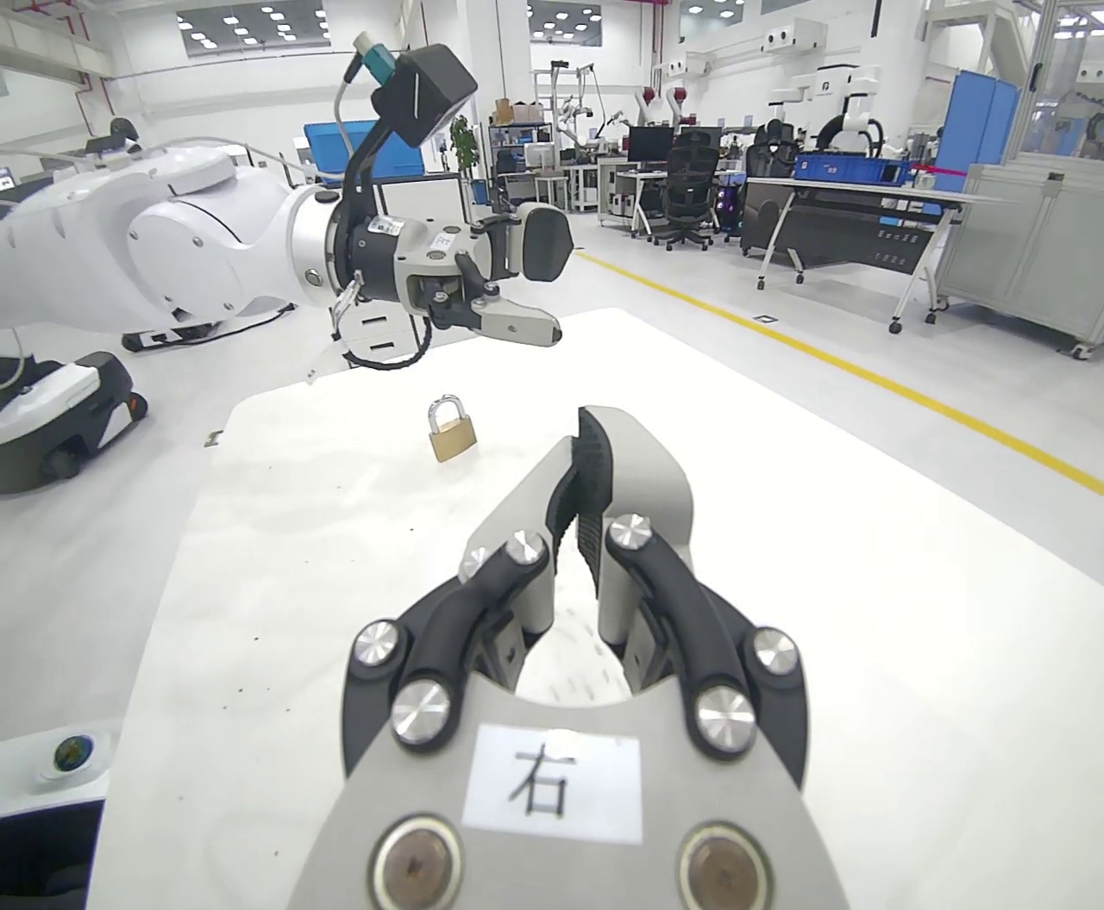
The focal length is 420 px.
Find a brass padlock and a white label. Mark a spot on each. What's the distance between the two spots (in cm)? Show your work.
Brass padlock: at (454, 437), depth: about 40.5 cm
White label: at (569, 785), depth: about 4.9 cm
Offset across the image: about 11.3 cm
Depth offset = 40.5 - 4.9 = 35.6 cm
Total distance = sqrt(offset across the image^2 + depth offset^2) = sqrt(11.3^2 + 35.6^2) = 37.4 cm
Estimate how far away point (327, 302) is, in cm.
28.4
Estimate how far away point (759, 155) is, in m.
3.63
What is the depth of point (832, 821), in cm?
16.2
